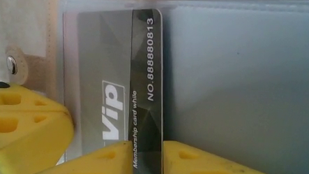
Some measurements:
Distance and direction, both horizontal and vertical, from the gripper's aim to the unfrosted dark strip near (146, 61)? Measure in cm. Use signs: + is right and down.
Answer: [-0.1, -2.9]
How far away does the unfrosted dark strip near (146, 61) sit from the point where this was shot? Measure in cm.
Answer: 9.3
